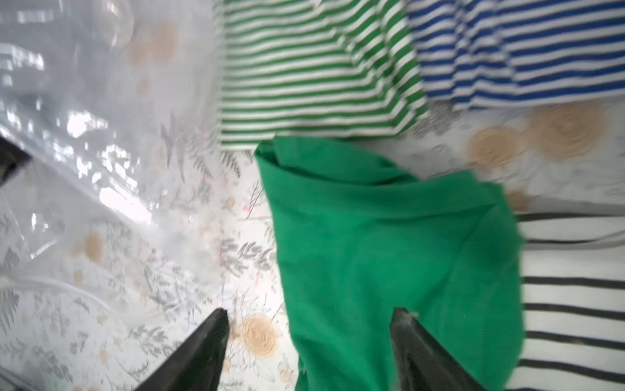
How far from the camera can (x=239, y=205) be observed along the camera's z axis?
0.223 m

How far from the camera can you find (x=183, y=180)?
245mm

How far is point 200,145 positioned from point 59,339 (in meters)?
0.376

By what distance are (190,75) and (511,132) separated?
29.4 cm

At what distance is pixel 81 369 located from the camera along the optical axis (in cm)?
31.6

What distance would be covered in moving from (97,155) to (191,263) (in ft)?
0.647

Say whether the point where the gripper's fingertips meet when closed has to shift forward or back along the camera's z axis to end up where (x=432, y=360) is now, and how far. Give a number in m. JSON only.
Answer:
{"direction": "back", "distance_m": 0.029}

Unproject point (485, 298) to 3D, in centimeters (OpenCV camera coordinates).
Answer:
(10.6, 5.8, 13.1)

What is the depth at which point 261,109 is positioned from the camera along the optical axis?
208mm

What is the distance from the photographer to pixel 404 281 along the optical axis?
0.521 ft

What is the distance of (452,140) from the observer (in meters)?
0.163

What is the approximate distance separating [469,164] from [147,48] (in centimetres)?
35.2

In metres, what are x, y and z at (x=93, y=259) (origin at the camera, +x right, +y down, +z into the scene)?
(-0.296, 0.081, 0.299)

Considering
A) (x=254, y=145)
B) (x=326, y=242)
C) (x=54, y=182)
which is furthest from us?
(x=54, y=182)

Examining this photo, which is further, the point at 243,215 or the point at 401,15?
the point at 243,215

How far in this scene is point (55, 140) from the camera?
1.040ft

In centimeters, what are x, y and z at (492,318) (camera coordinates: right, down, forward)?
(10.8, 6.8, 12.9)

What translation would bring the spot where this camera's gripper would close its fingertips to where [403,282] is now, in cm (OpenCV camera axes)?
(6.8, 0.8, 6.4)

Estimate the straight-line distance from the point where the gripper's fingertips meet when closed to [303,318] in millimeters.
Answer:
105

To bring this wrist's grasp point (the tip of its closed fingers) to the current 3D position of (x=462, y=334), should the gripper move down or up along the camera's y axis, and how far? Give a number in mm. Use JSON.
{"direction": "down", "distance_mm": 28}

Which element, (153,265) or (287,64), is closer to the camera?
(287,64)

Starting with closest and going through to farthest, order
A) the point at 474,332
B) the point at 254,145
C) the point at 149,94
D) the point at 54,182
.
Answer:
the point at 474,332 → the point at 254,145 → the point at 149,94 → the point at 54,182

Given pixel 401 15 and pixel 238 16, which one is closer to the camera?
pixel 401 15

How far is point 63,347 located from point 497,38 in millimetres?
608

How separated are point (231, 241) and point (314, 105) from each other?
0.491ft

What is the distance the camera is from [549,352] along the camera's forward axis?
14.3 centimetres

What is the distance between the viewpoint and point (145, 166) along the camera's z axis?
26.3cm
